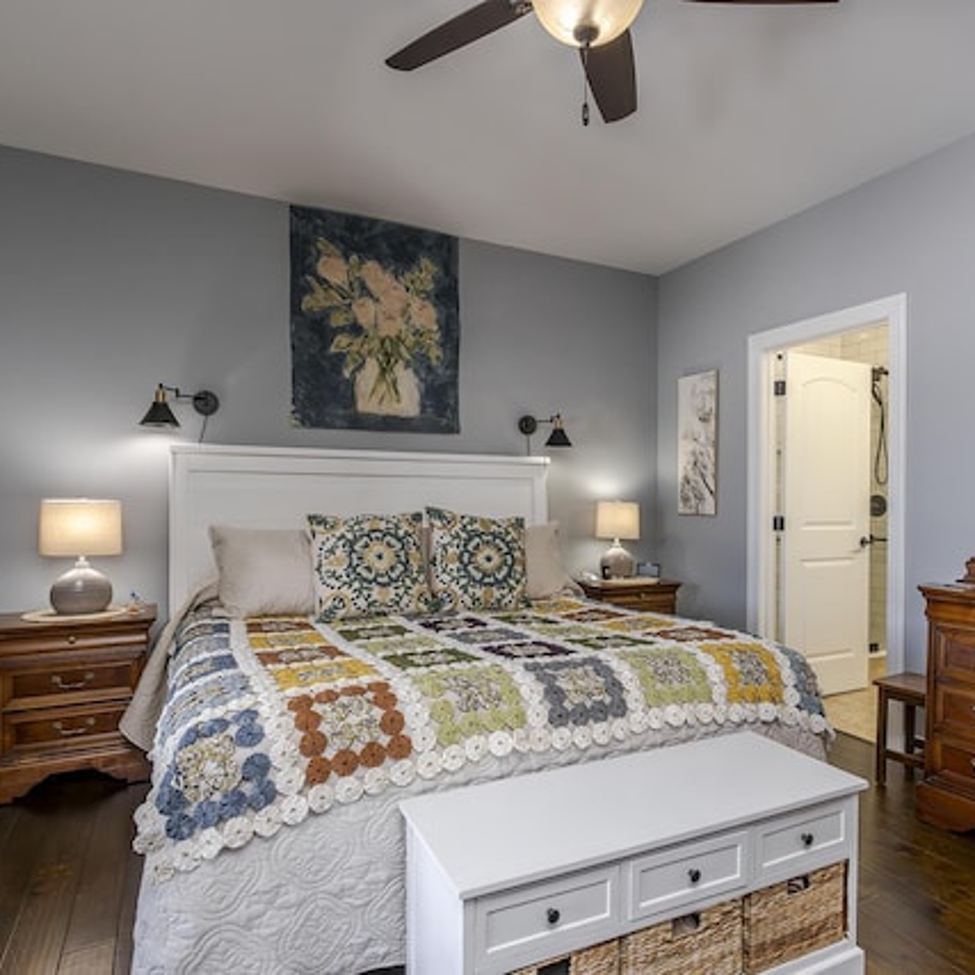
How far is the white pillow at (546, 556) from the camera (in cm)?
348.2
